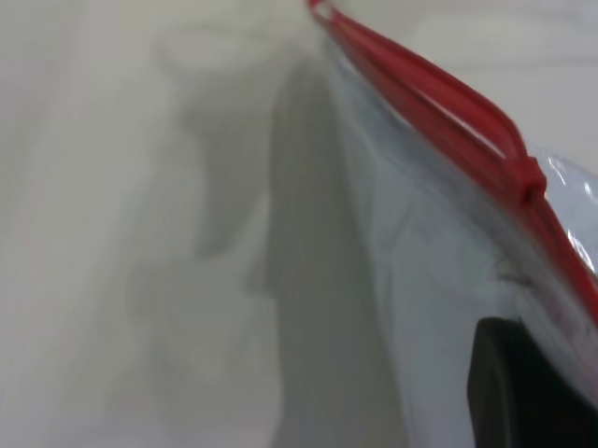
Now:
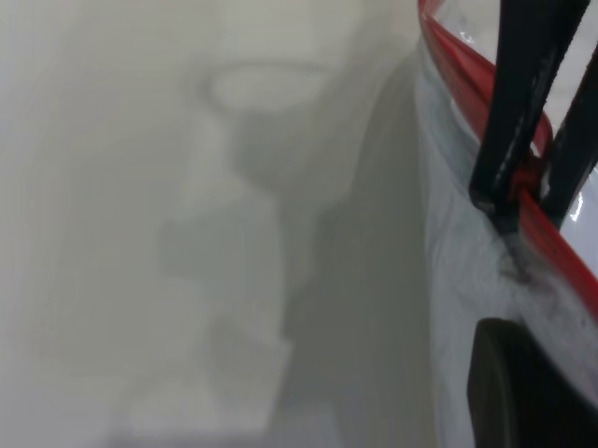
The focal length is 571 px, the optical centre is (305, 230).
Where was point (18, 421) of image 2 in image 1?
[8, 393]
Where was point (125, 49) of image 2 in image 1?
[101, 41]
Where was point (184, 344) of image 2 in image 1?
[173, 313]
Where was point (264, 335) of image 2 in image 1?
[251, 301]
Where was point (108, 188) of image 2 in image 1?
[90, 168]
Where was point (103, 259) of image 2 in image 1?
[88, 235]
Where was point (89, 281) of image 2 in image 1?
[75, 256]
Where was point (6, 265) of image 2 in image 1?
out of view
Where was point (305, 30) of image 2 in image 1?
[273, 20]
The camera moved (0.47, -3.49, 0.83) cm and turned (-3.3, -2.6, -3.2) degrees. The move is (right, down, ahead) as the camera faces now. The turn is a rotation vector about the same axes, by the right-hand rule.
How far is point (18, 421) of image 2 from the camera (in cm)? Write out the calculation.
In image 1: (8, 393)
Lens distortion: small
Corrected for the turn = (8, 393) rotated by (3.3, 2.6, 3.2) degrees = (37, 339)
Disparity in y = 339 - 421 = -82 px
Pixels from centre = 339 - 230 = 109 px
Depth = (focal length * move down - pixels from centre * move ahead) / disparity = (571 * (-3.49) - 109 * 0.83) / (-82) = (-1992.79 - 90.47) / (-82) = -2083.26 / (-82) = 25.4 cm
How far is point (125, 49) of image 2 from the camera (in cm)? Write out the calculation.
In image 1: (101, 41)
Lens distortion: small
Corrected for the turn = (101, 41) rotated by (3.3, 2.6, 3.2) degrees = (138, -4)
Disparity in y = -4 - 49 = -53 px
Pixels from centre = -4 - 230 = -234 px
Depth = (focal length * move down - pixels from centre * move ahead) / disparity = (571 * (-3.49) - (-234) * 0.83) / (-53) = (-1992.79 - (-194.22)) / (-53) = -1798.57 / (-53) = 33.9 cm
